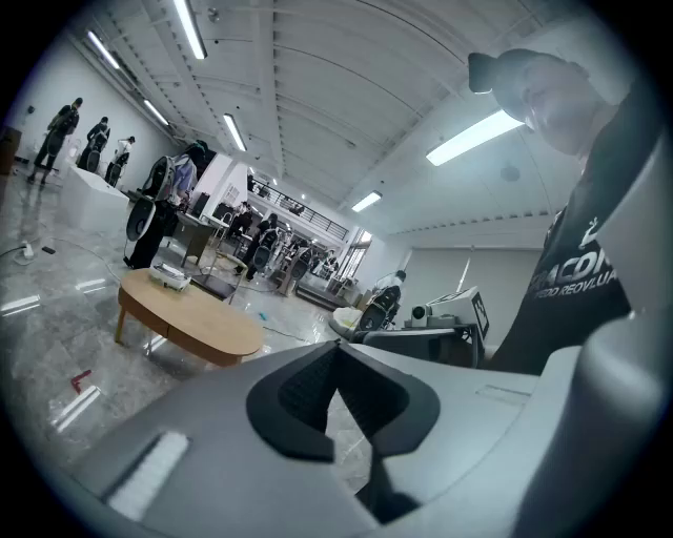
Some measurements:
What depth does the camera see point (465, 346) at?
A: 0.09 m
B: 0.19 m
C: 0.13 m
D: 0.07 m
C

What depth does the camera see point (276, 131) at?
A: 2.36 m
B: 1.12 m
A

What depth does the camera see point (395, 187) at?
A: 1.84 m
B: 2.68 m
B

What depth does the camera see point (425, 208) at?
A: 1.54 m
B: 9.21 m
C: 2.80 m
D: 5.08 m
C

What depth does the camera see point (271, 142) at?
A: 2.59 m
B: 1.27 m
A

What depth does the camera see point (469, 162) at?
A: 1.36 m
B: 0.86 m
A

